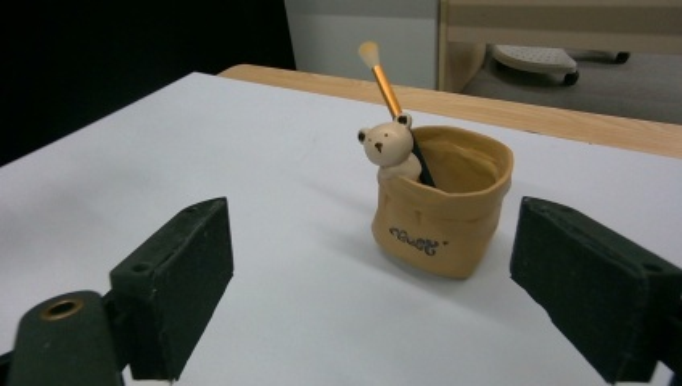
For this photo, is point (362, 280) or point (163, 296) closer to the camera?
Point (163, 296)

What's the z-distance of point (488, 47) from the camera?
Roughly 1864 mm

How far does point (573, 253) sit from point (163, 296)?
Roughly 85 mm

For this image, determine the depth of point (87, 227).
Roughly 328 mm

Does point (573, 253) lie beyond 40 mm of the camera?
Yes

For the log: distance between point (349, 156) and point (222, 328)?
Roughly 199 mm

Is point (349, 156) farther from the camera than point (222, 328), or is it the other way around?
Point (349, 156)

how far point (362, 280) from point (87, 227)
Roughly 271 mm

